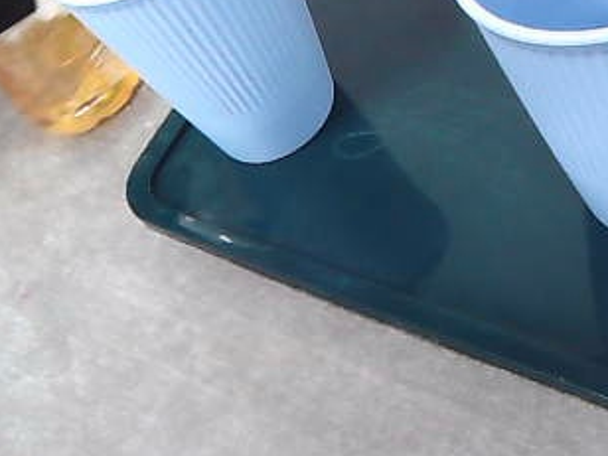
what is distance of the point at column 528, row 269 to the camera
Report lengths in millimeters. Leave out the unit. 297
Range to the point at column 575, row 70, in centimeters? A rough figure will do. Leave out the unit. 21
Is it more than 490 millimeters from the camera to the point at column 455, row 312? No
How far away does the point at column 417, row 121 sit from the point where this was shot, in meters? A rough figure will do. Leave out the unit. 0.35
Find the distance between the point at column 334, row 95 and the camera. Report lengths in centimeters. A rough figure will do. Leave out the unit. 38
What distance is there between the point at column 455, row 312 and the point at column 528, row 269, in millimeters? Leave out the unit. 28
